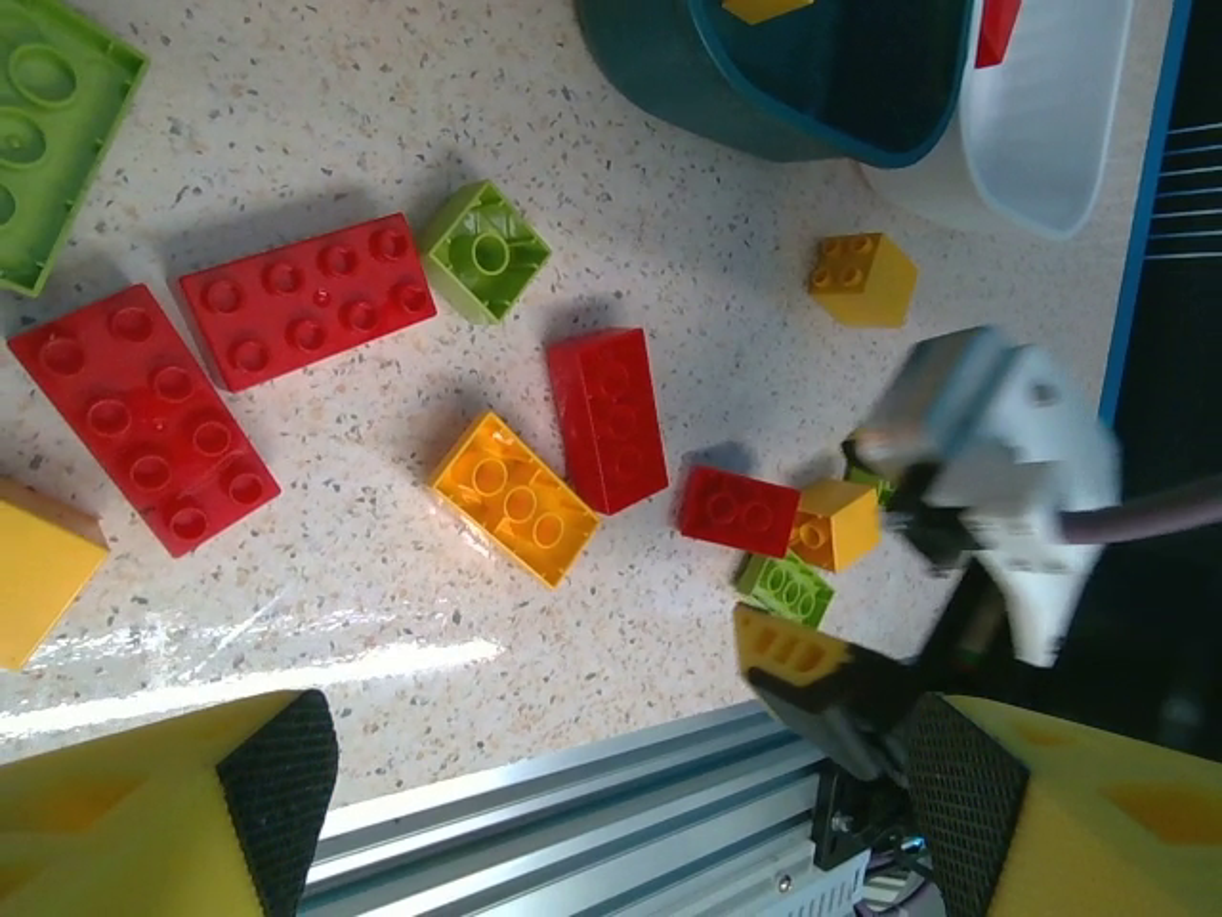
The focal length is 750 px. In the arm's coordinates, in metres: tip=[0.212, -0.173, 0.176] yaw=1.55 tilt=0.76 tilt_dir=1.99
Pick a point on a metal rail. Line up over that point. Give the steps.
Metal rail: at (575, 803)
Where the gripper would land: (273, 510)
Gap right in the picture ≈ 0.122 m
Gap up in the picture ≈ -0.158 m
Picture right, in the arm's axes = (cos(yaw), sin(yaw)) = (cos(1.55), sin(1.55)) = (0.021, 1.000)
Picture up, in the arm's axes = (-sin(yaw), cos(yaw)) = (-1.000, 0.021)
Move = gap right × picture right + gap up × picture up = 0.122 × (0.021, 1.000) + (-0.158) × (-1.000, 0.021) = (0.161, 0.119) m
Goal = tip + move = (0.212, -0.173) + (0.161, 0.119) = (0.373, -0.054) m
Length of the move = √(0.161² + 0.119²) = 0.200 m
Already lined up (within 0.02 m)? 0.200 ≥ 0.02, so no
